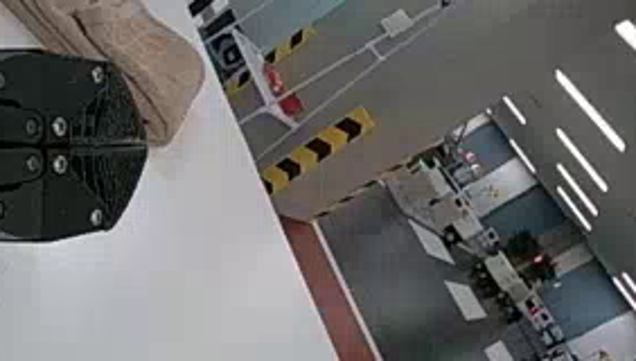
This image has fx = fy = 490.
What is the true 3D distance from the spot at (364, 195) to the spot at (513, 1)?
A. 5.74 metres
B. 3.49 metres
Answer:
B
Depth of the spot at (472, 332) from the viewer?
A. 6.35 metres
B. 13.62 metres
C. 2.96 metres
Answer:
A
Say the depth of the spot at (346, 335).
A. 1.58 metres
B. 2.94 metres
Answer:
B
What's the depth to the spot at (513, 1)?
A. 2.20 metres
B. 6.14 metres
C. 10.27 metres
D. 3.67 metres
Answer:
A
The spot at (472, 332) is how far from the spot at (177, 100)?
A. 6.54 metres
B. 12.84 metres
C. 3.33 metres
Answer:
A
How far away does the spot at (177, 100) sit from the point where this was shot?
A. 0.48 metres
B. 0.31 metres
C. 0.73 metres
Answer:
A
which one is more distant the spot at (364, 195) or the spot at (537, 3)
A. the spot at (364, 195)
B. the spot at (537, 3)
Answer:
A
